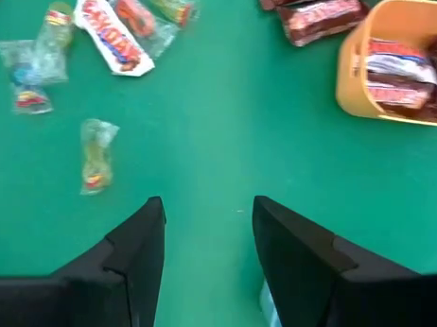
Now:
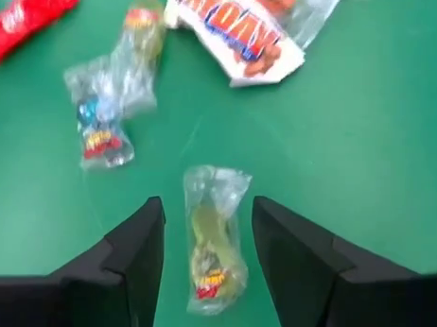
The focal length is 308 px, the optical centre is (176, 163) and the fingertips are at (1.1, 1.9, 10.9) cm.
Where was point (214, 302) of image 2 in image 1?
[94, 189]
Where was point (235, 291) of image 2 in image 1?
[105, 183]
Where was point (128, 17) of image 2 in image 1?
[48, 15]
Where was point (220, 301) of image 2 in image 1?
[97, 188]
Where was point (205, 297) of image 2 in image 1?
[90, 187]
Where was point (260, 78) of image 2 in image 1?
[129, 73]
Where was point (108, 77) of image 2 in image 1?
[33, 54]
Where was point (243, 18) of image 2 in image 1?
[121, 38]
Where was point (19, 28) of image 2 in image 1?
out of view
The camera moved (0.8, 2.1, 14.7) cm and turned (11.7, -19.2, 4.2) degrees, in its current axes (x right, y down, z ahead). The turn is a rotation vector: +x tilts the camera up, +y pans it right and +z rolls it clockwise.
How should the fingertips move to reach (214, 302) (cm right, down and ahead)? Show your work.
Match in image 1: (94, 189)
Lens distortion: small
Corrected for the turn = (94, 189) rotated by (-11.7, 19.2, -4.2) degrees = (203, 255)
Disparity in y = 255 - 302 = -47 px
Pixels from centre = 255 - 163 = 92 px
Depth = (focal length * move down - pixels from centre * move ahead) / disparity = (308 * 2.1 - 92 * 14.7) / (-47) = (646.8 - 1352.4) / (-47) = -705.6 / (-47) = 15.0 cm
Right of the camera = (x - centre x) * depth / focal length = (214 - 176) * 15.0 / 308 = 1.9 cm
Down from the camera = (y - centre y) * depth / focal length = (302 - 163) * 15.0 / 308 = 6.8 cm
From the fingertips = (right, down, depth) - fingertips = (1.9, 6.8, 15.0) - (1.1, 1.9, 10.9) = (0.8, 4.9, 4.1) cm
Between the fingers? no
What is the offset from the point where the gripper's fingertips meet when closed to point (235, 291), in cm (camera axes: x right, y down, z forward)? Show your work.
Match in image 1: (105, 183)
Lens distortion: small
Corrected for the turn = (105, 183) rotated by (-11.7, 19.2, -4.2) degrees = (213, 249)
Disparity in y = 249 - 291 = -42 px
Pixels from centre = 249 - 163 = 86 px
Depth = (focal length * move down - pixels from centre * move ahead) / disparity = (308 * 2.1 - 86 * 14.7) / (-42) = (646.8 - 1264.2) / (-42) = -617.4 / (-42) = 14.7 cm
Right of the camera = (x - centre x) * depth / focal length = (235 - 176) * 14.7 / 308 = 2.8 cm
Down from the camera = (y - centre y) * depth / focal length = (291 - 163) * 14.7 / 308 = 6.1 cm
From the fingertips = (right, down, depth) - fingertips = (2.8, 6.1, 14.7) - (1.1, 1.9, 10.9) = (1.7, 4.2, 3.8) cm
Between the fingers? no
